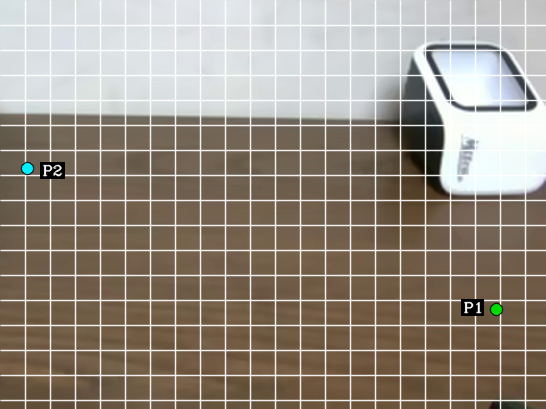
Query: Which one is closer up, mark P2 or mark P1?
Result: mark P1
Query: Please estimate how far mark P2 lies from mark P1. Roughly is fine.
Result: 36 centimetres
